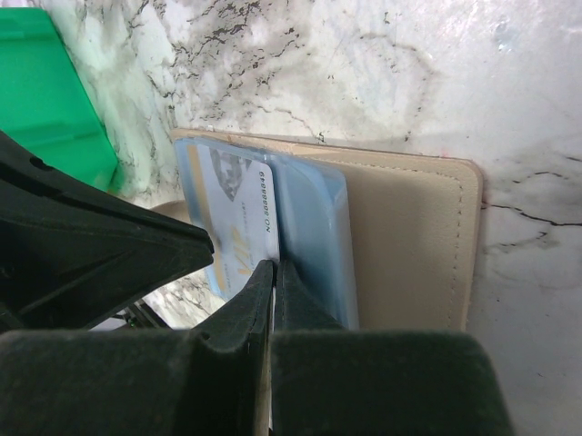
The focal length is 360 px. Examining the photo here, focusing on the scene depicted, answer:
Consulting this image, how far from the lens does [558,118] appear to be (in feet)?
0.211

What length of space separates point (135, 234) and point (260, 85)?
0.271 ft

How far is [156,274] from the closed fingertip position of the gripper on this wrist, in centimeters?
6.2

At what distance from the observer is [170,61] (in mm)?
168

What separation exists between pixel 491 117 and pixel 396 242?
0.041 metres

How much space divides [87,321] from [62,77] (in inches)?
9.21

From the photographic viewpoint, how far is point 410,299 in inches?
4.13

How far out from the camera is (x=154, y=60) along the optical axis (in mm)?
182

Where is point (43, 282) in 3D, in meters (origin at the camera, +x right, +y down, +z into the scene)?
(-0.104, 0.026, 0.146)

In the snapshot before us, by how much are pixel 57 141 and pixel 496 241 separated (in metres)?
0.307

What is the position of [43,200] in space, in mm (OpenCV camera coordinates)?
(-96, -8, 136)

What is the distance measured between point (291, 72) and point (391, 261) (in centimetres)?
6.6

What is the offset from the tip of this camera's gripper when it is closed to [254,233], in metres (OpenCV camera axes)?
(-0.011, -0.014, 0.003)

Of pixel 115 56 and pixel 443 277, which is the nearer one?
pixel 443 277

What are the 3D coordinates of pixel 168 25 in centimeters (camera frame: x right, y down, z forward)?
(-5.6, -8.7, 15.7)

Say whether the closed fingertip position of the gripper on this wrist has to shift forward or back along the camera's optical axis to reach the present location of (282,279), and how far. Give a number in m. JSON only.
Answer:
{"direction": "back", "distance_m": 0.032}

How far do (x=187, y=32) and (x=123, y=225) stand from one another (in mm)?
86

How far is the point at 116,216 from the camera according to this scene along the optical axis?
6.12 inches

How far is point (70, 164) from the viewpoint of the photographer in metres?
0.278

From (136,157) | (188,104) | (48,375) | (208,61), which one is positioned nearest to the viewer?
(48,375)

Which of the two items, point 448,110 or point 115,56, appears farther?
point 115,56

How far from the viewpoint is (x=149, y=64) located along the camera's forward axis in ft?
0.615

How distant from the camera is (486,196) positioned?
0.079 m

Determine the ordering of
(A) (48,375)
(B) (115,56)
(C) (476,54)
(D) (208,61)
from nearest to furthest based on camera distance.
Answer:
(A) (48,375) → (C) (476,54) → (D) (208,61) → (B) (115,56)

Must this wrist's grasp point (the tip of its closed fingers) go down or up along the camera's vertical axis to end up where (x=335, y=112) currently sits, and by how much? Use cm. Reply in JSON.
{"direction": "up", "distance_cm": 5.1}

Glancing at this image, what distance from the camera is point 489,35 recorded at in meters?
0.068

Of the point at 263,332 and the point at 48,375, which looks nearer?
the point at 48,375
